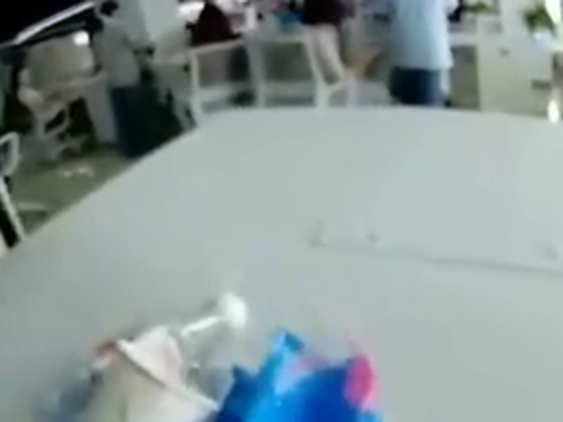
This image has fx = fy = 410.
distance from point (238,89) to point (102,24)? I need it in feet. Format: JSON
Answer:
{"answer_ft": 5.1}
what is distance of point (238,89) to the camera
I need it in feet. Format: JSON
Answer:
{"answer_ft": 8.8}
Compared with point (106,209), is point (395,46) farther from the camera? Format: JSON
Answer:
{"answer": true}
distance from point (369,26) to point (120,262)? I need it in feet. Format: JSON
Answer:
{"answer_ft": 8.7}
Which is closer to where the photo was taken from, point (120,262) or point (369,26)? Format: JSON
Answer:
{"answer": "point (120,262)"}
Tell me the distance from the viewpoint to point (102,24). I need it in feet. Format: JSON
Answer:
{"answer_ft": 10.2}
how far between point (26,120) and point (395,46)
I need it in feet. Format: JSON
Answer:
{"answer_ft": 12.0}
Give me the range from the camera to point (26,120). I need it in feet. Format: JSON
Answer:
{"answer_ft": 12.3}
